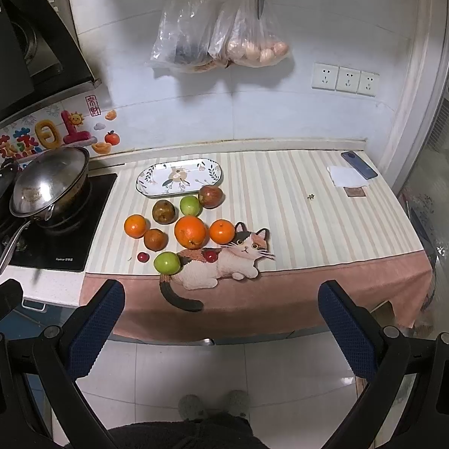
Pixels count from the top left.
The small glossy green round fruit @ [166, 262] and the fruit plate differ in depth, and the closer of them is the small glossy green round fruit.
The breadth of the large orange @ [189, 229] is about 7.8 cm.
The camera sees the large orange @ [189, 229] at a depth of 54.8 cm.
